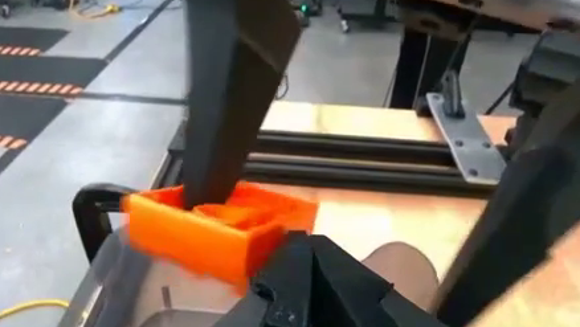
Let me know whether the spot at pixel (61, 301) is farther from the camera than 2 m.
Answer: No
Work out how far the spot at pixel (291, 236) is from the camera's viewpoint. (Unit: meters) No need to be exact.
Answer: 0.10 m
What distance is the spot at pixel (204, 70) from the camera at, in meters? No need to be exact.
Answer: 0.11 m
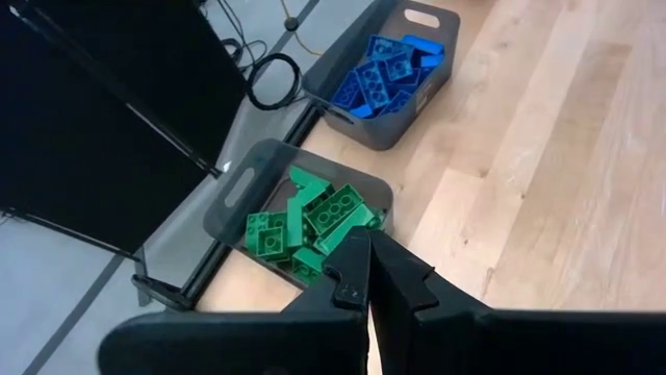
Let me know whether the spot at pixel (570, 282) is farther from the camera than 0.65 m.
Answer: No
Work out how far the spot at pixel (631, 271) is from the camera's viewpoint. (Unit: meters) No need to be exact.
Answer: 0.32 m
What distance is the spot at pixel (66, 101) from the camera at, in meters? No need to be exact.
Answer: 1.07 m
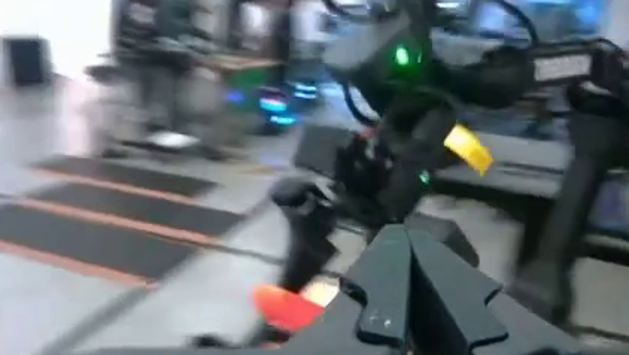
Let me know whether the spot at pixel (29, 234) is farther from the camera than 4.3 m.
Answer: No
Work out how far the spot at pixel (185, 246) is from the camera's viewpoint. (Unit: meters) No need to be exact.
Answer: 2.85 m
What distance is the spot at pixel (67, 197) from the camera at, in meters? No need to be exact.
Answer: 3.40 m
